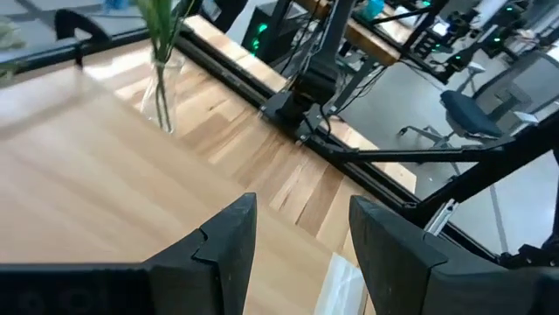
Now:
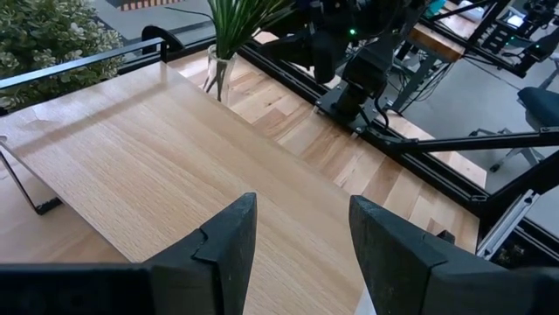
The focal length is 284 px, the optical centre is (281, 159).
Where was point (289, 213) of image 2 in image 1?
hidden
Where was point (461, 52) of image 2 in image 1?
[397, 57]
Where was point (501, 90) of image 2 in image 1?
[427, 90]
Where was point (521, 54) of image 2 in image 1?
[445, 63]
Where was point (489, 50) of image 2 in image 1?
[419, 54]
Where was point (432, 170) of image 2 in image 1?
[371, 178]
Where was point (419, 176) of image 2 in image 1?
[359, 184]
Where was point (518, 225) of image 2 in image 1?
[442, 230]
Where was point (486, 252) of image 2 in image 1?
hidden
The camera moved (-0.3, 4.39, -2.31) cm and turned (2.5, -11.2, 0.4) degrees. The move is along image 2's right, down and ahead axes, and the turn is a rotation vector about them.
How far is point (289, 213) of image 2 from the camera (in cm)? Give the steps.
Match in image 1: hidden, so can't triangulate
Estimated depth ≈ 28.5 cm
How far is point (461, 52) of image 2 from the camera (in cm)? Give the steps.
Match in image 1: (397, 57)
Lens distortion: small
Without the rotation = (397, 57) rotated by (-2.5, 11.2, -0.4) degrees = (465, 60)
Parallax in y = 60 - 52 = 8 px, too small to triangulate
Estimated depth ≈ 139.0 cm
